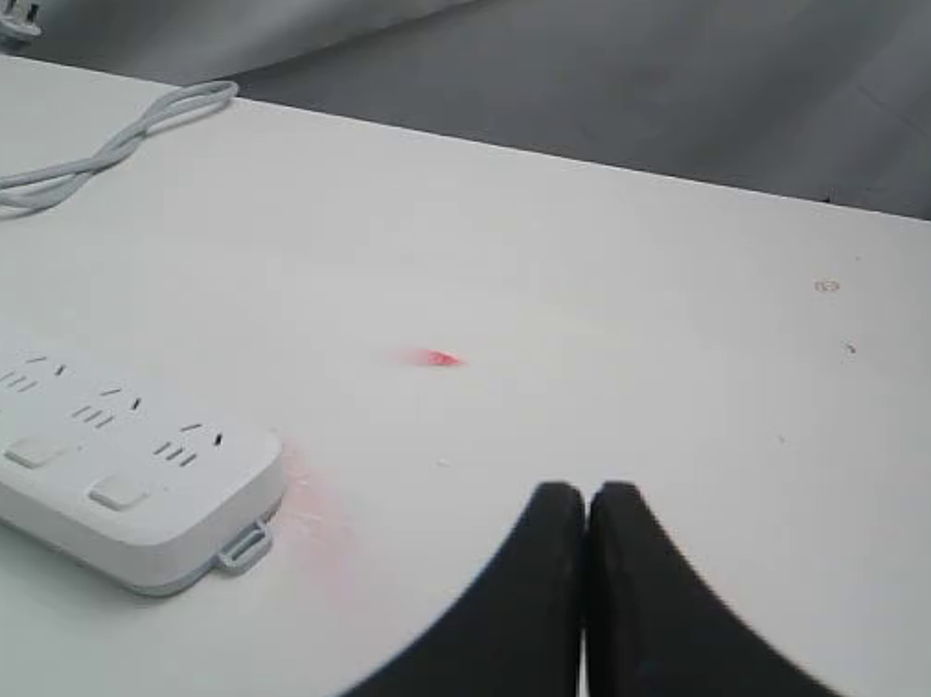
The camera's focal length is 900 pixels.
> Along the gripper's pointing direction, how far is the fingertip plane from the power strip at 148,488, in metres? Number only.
0.183
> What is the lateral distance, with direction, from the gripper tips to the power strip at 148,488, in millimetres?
149 to the left
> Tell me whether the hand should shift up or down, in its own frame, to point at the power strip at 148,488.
down
